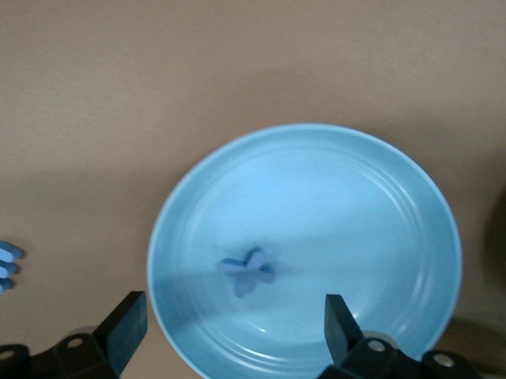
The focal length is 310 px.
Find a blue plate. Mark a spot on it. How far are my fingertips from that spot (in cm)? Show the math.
Where the fingertips would meet: pixel (236, 308), depth ≈ 16.4 cm
Blue plate: pixel (343, 217), depth ≈ 20.6 cm
Ahead = object depth - fingertip depth = 20.6 - 16.4 = 4.2 cm
Right of the fingertips ≈ 7.0 cm
Down from the fingertips ≈ -4.6 cm
Straight-line distance = √(ahead² + right² + down²) = √(4.2² + 7.0² + (-4.6)²) = 9.4 cm
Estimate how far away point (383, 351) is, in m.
0.101
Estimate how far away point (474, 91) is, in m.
0.191
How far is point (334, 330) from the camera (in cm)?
13.0
